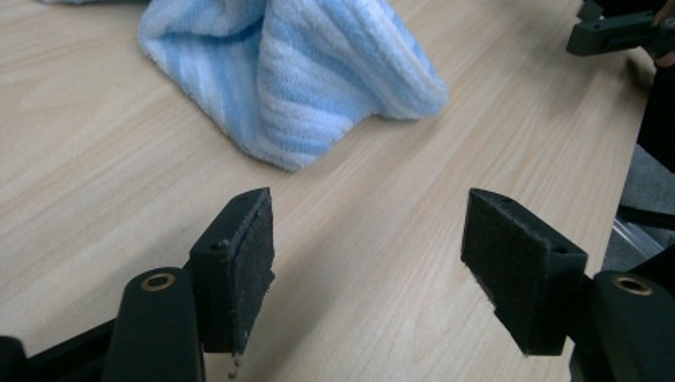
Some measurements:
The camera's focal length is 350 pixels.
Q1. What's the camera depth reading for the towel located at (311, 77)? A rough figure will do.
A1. Its depth is about 6in.

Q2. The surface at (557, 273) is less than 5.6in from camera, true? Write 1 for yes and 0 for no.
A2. 1

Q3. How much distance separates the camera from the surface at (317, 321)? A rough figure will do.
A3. Depth: 5in.

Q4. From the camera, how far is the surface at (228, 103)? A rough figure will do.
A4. Looks like 6in.

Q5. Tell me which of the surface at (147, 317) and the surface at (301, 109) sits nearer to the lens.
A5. The surface at (147, 317), I think.

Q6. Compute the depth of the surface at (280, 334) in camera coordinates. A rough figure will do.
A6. Maybe 5in.

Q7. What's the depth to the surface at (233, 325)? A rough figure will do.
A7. Around 3in.

